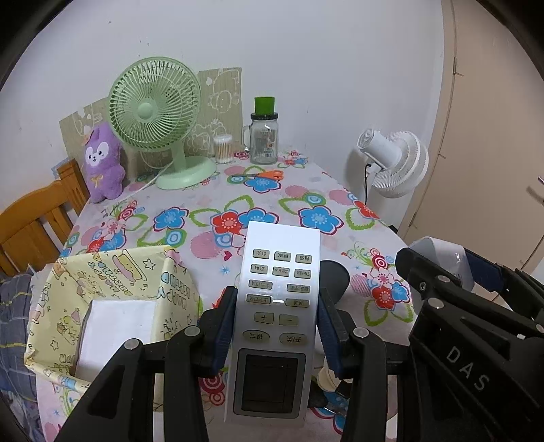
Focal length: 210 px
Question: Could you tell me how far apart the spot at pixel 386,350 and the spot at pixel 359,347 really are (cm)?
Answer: I get 1.3 cm.

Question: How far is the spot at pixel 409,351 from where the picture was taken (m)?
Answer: It's about 0.062 m away.

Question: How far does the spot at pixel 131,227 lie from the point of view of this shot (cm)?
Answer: Estimated at 35.8 cm.

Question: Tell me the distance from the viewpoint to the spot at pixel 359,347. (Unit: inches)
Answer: Roughly 2.7 in.

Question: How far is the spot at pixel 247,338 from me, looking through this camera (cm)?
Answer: The depth is 9.6 cm.

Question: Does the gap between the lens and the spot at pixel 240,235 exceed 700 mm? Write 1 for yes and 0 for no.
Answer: 0

